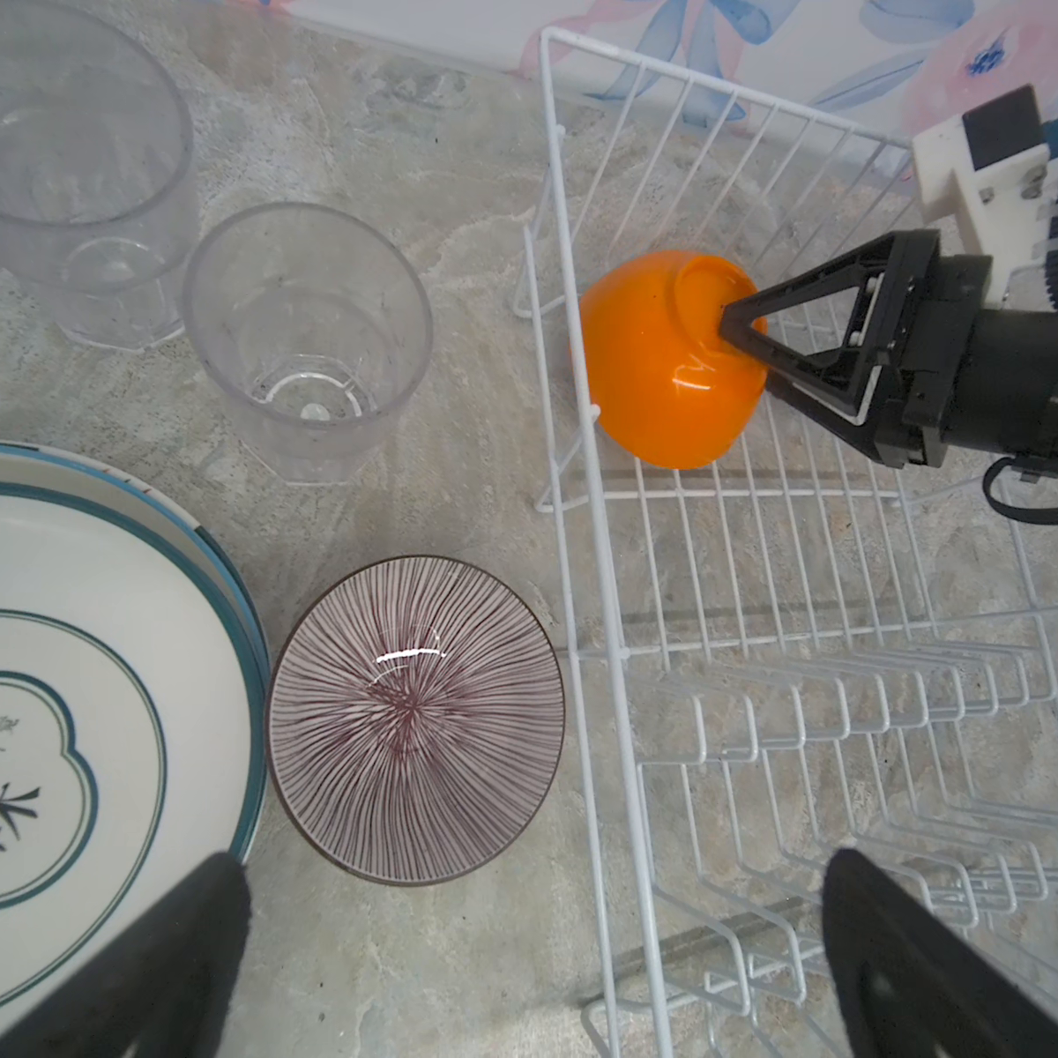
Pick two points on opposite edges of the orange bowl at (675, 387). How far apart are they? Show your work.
Physical span ≈ 7.3 cm
Opposite edges: (588, 371), (740, 351)
Span in the image = sqrt((740 - 588)^2 + (371 - 351)^2) = 153 px
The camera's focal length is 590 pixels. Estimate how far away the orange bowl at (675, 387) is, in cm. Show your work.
Distance = focal length * physical span / span in the image = 590 * 7.3 / 153 = 28.2 cm
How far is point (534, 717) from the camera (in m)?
0.254
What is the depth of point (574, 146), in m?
0.395
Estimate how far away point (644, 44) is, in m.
0.411
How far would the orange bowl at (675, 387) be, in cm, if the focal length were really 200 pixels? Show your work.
Distance = focal length * physical span / span in the image = 200 * 7.3 / 153 = 9.5 cm
